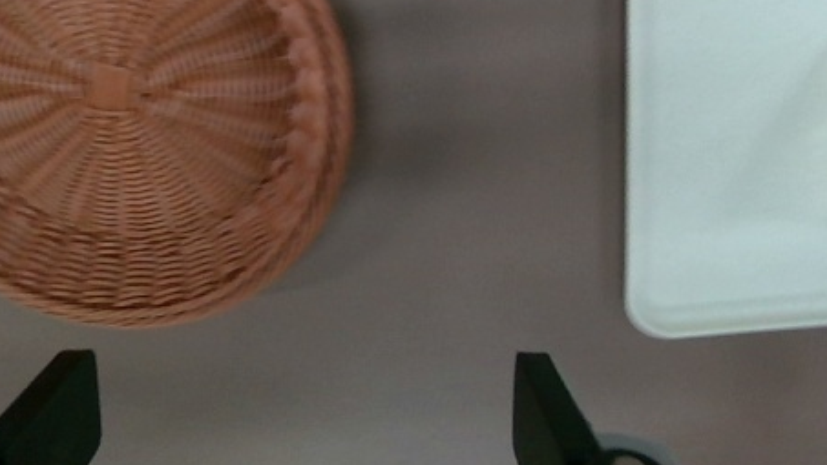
How far left/right must the TCP travel to sit in line with the tray located at <725, 146>, in millimetres?

My estimate is 241 mm to the right.

From the tips of the fingers, how far forward along the approach axis is the tray located at <725, 146>, in millimetres?

Approx. 283 mm.

